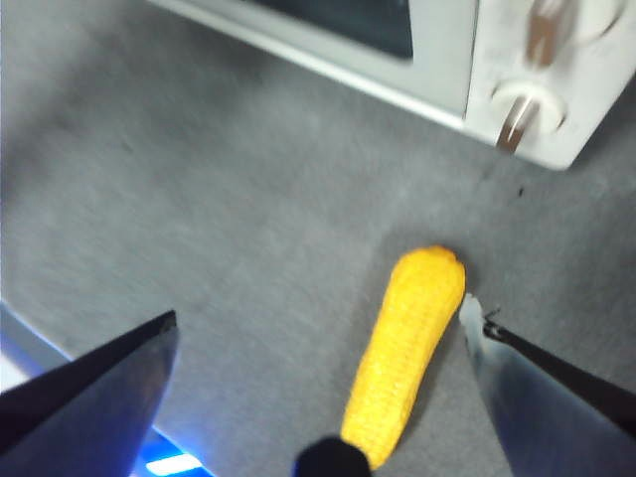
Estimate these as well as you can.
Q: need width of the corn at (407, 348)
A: Just about 4cm.
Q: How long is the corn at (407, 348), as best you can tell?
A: Best guess, 13cm.
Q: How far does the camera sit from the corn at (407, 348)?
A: Somewhere near 27cm.
